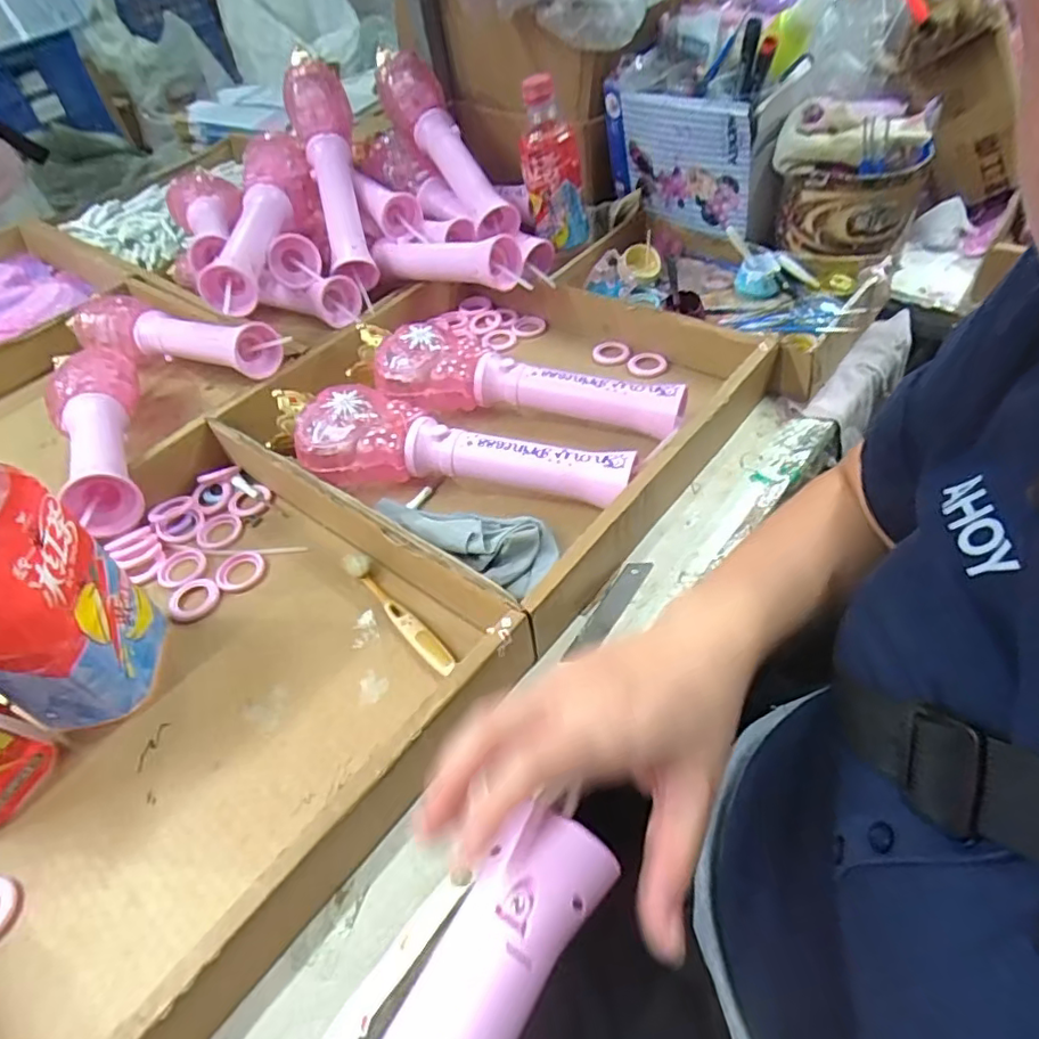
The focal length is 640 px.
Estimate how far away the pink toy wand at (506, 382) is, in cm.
58.3
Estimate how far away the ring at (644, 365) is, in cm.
62.9
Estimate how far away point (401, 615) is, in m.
0.45
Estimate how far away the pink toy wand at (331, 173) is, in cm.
70.9
